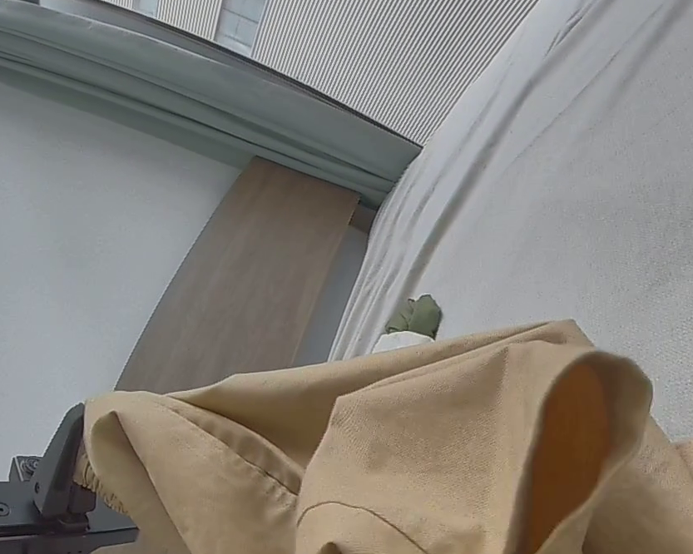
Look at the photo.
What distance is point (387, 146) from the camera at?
Roughly 54.0in from the viewpoint.
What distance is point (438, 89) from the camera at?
Roughly 49.4in from the viewpoint.
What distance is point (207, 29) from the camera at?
Roughly 54.3in from the viewpoint.
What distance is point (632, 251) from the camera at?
Roughly 8.8in from the viewpoint.
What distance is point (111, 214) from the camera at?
Roughly 52.2in from the viewpoint.
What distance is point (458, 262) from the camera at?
Roughly 20.5in from the viewpoint.
